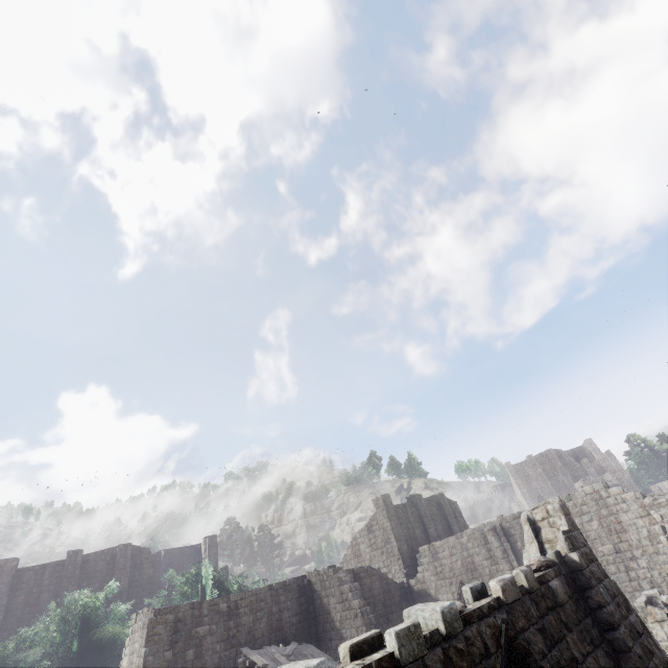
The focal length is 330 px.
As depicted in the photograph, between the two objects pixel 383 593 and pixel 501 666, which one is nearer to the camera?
pixel 501 666

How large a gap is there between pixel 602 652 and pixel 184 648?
65.1 ft

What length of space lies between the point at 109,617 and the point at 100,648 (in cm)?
176

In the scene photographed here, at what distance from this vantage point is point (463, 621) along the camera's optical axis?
5.25 m

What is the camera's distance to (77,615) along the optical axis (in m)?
25.7

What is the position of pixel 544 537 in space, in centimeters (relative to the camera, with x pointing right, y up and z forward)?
(590, -569, 937)

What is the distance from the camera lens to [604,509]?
19.4m

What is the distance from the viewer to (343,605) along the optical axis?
20.4 metres

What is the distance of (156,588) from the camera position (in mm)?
34969

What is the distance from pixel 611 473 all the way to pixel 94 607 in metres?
80.8

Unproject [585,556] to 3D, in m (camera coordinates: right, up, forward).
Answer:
(6.25, -5.55, 8.31)

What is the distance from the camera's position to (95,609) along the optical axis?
25.9 m

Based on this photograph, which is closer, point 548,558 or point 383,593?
point 548,558

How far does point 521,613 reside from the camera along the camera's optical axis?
20.1 feet

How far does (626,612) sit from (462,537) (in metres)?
19.6

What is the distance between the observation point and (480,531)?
24281 mm

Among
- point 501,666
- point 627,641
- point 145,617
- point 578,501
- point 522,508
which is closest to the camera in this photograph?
point 501,666

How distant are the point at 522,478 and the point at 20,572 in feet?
276

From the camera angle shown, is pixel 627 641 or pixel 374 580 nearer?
pixel 627 641

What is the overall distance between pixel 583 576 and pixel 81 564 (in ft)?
143

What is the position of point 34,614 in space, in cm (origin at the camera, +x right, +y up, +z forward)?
(-2694, -2525, 3009)

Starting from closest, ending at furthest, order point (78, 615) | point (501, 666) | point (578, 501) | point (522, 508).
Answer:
point (501, 666), point (578, 501), point (78, 615), point (522, 508)

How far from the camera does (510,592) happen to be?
6180mm
